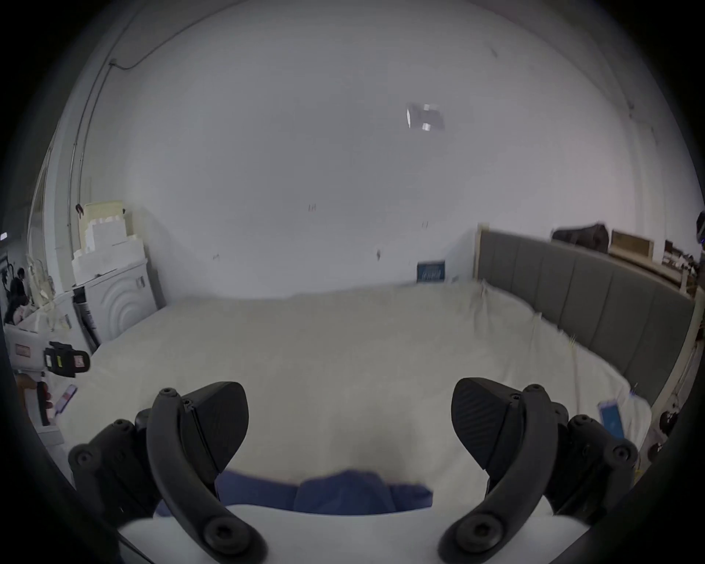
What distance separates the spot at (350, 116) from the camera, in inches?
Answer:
35.6 in.
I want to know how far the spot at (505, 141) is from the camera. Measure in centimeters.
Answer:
Approximately 92.6 cm.
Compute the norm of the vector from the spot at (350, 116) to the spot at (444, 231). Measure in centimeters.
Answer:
Around 84.2 cm.
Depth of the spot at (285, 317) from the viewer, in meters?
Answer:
Looks like 0.874 m.
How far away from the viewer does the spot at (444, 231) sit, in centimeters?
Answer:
I'd estimate 111.7 cm.
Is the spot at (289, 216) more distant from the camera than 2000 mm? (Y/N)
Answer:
N
